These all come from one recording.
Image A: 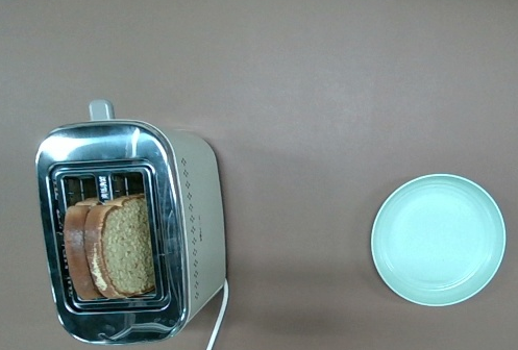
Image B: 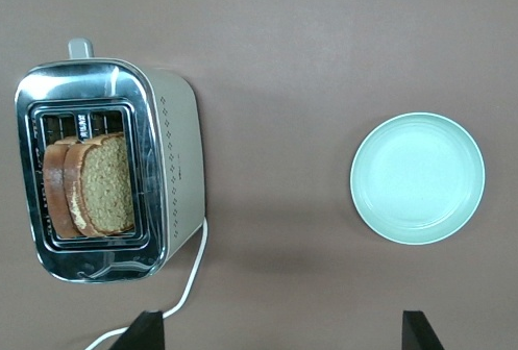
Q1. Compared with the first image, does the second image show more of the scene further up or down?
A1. down

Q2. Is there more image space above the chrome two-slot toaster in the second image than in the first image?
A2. no

